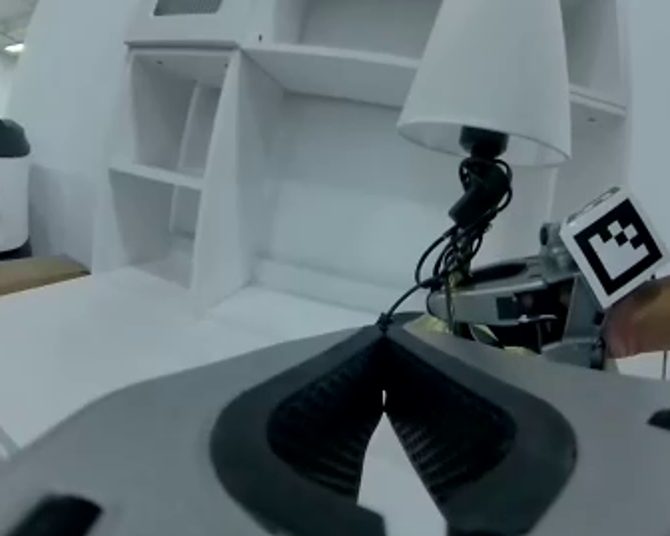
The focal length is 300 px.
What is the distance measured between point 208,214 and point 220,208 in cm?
3.6

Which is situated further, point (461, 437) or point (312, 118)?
point (312, 118)

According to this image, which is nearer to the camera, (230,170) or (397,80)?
(397,80)

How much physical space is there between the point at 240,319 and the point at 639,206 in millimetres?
609

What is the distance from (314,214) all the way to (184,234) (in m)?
0.372

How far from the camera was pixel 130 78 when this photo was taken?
1.612 ft

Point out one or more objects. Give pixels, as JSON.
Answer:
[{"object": "lamp", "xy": [489, 64]}]

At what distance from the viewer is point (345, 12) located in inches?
22.46

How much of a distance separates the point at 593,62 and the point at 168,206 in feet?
3.451

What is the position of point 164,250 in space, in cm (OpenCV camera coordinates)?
(-46.1, -3.0, 78.9)

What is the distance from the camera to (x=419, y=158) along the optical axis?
0.633 meters

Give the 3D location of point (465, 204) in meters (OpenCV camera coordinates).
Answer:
(0.109, -0.050, 0.232)

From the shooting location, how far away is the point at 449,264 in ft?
0.832

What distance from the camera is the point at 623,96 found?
0.303m

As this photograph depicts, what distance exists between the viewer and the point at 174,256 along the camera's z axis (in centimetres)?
79.8

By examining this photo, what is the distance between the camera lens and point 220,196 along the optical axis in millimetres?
529

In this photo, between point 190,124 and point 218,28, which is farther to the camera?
point 190,124

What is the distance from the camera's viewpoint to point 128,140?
55.6 centimetres
